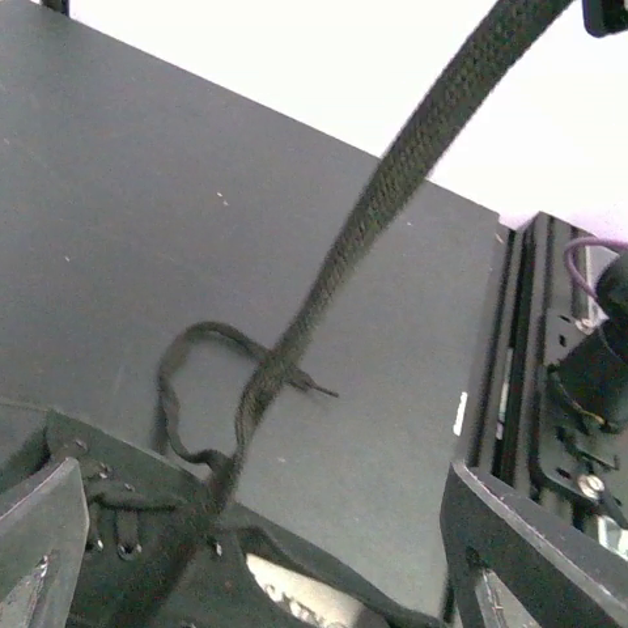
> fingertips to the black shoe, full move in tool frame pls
right: 10 mm, down: 139 mm, forward: 90 mm
